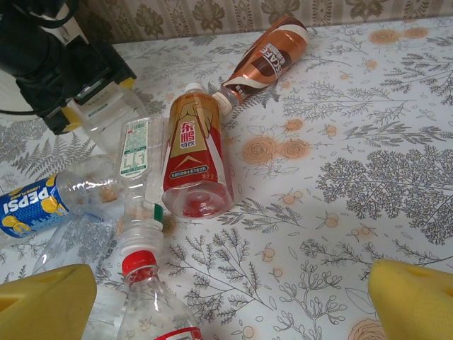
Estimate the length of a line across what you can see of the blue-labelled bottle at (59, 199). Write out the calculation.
True span ≈ 4.8 cm
Opposite edges: (49, 175), (66, 214)
Span in the image = √((66 − 49)² + (214 − 175)²) = 43 px
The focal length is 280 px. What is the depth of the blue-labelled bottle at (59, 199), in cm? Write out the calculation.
Distance = focal length × true span / span in the image = 280 × 4.8 / 43 = 31.3 cm
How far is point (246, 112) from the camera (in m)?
0.381
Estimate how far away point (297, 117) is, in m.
0.353
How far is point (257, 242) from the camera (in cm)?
27.1
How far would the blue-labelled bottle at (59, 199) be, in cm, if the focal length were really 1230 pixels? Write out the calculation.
Distance = focal length × true span / span in the image = 1230 × 4.8 / 43 = 137.3 cm
